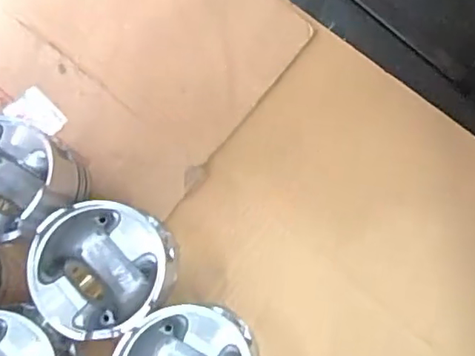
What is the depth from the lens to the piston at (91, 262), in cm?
50.0
